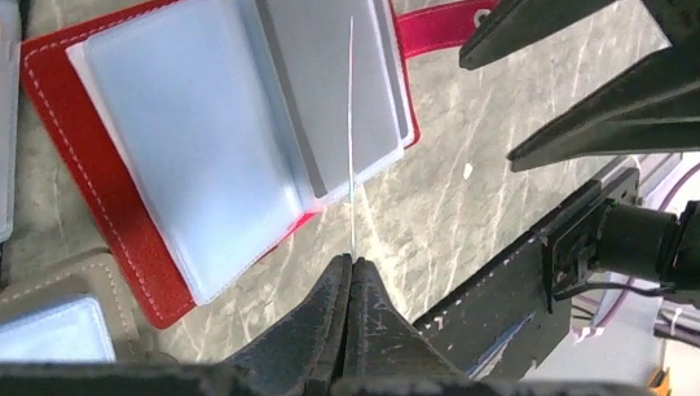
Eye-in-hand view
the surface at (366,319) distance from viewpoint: 99 mm
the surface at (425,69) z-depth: 292 mm
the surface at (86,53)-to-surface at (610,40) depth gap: 313 mm
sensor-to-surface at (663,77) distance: 162 mm
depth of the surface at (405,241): 307 mm
